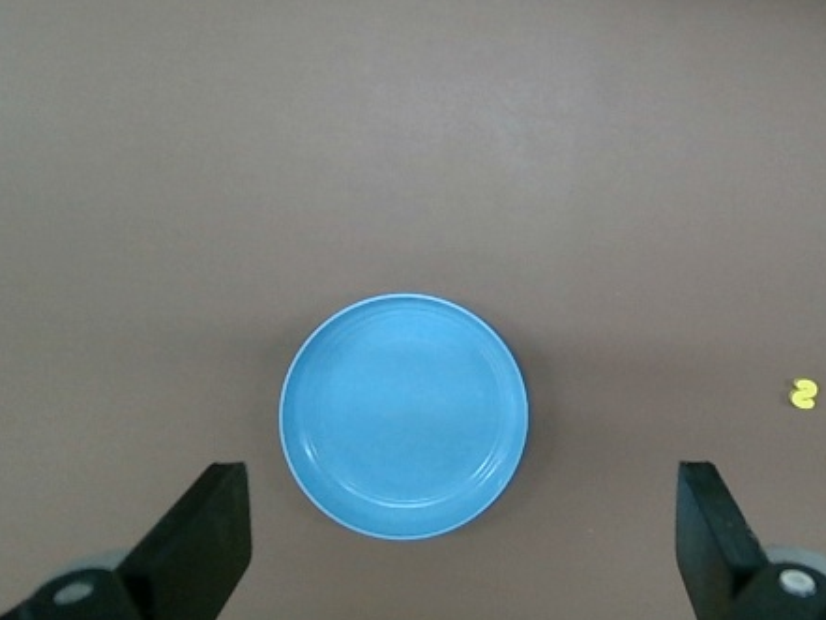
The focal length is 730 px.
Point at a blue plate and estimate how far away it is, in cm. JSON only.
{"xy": [403, 396], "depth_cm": 59.9}
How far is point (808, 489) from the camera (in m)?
0.617
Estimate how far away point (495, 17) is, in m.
0.608
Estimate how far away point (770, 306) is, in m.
0.616
